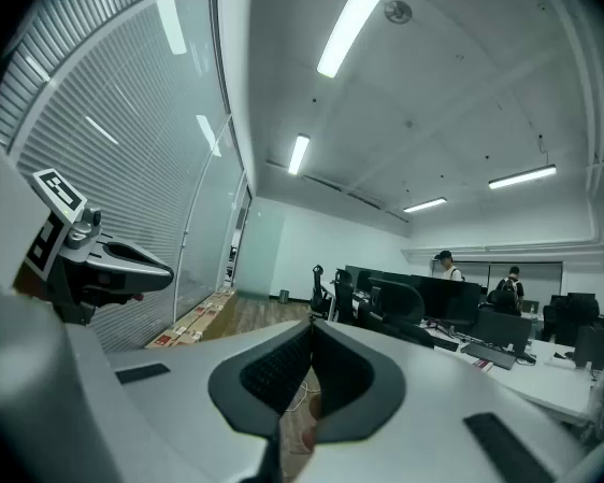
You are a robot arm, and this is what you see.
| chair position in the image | column 399, row 301 |
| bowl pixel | not in frame |
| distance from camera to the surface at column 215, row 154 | 1.38 m |
